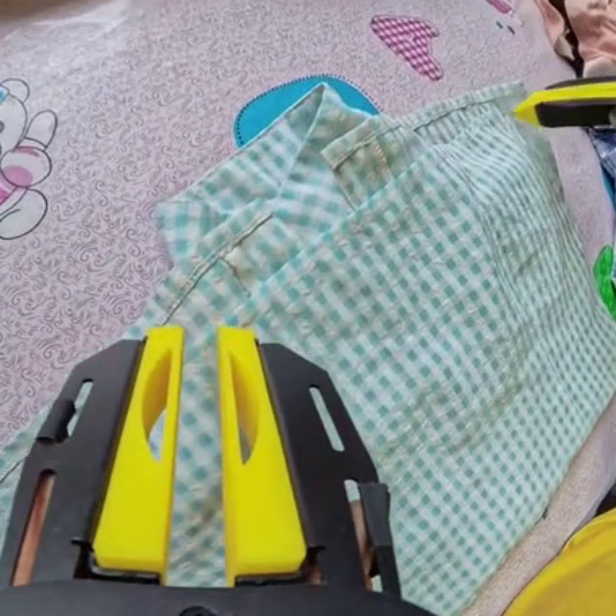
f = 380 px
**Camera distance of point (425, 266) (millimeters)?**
Depth: 336 millimeters.

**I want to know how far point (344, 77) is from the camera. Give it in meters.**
Close to 0.376 meters.

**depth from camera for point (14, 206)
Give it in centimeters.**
Approximately 23.8 centimeters.

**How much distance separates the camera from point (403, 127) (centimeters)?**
That's 33.2 centimeters.

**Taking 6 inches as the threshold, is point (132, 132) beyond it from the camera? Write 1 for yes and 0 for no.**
1

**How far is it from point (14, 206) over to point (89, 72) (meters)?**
Roughly 0.150 meters.

